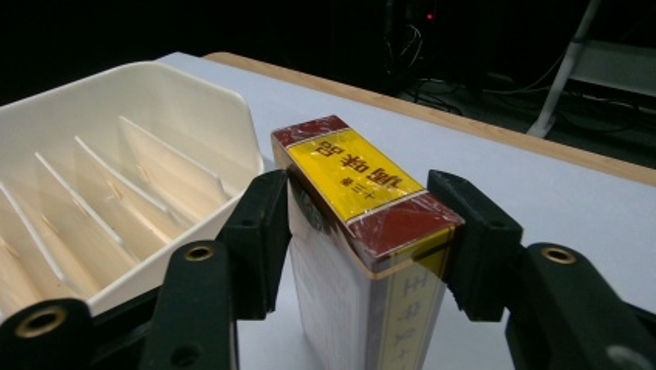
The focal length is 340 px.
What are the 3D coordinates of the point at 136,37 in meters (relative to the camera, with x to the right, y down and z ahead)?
(-0.622, -0.482, 1.090)

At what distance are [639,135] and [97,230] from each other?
6.384 feet

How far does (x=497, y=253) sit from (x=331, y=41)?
1363mm

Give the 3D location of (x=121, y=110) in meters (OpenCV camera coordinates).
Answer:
(-0.152, -0.055, 0.247)

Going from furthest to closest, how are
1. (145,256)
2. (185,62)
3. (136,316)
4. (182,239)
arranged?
1. (185,62)
2. (145,256)
3. (182,239)
4. (136,316)

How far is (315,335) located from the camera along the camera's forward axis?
0.513ft

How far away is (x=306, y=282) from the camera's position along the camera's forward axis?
0.417 feet

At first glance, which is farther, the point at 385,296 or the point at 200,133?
the point at 200,133

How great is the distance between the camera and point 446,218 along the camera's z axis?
76 millimetres

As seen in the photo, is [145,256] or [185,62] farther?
[185,62]

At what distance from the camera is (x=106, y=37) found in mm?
1018

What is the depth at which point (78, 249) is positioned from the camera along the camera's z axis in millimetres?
223

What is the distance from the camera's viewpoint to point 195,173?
0.663 ft

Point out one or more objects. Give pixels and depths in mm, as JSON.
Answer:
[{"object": "small box", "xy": [364, 231], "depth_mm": 72}]

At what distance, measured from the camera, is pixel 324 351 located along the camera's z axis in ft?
0.491

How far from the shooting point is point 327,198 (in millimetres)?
81

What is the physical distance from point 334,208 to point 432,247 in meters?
0.023

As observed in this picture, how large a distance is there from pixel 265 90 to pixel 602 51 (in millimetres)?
1387
